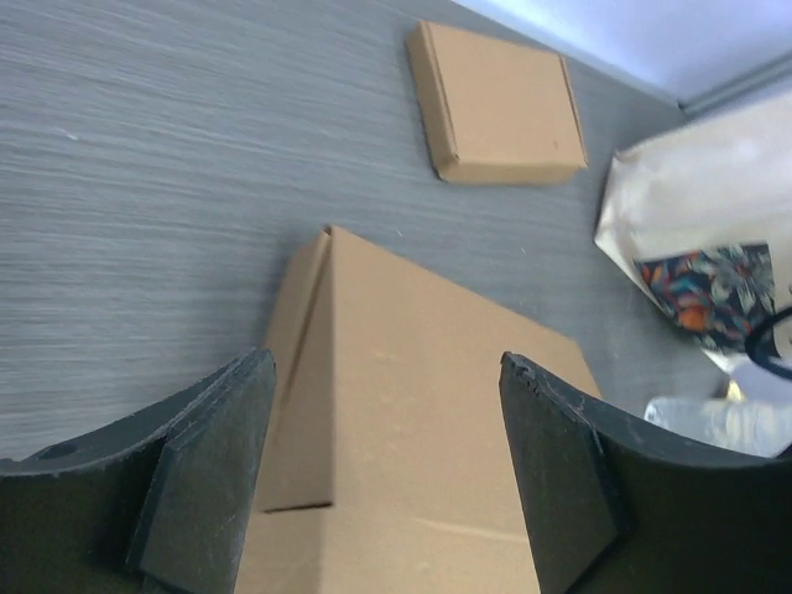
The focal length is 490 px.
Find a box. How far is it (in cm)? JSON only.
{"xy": [501, 123], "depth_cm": 46.5}
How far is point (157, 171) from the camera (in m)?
0.318
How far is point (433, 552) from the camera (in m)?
0.216
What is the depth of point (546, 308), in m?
0.510
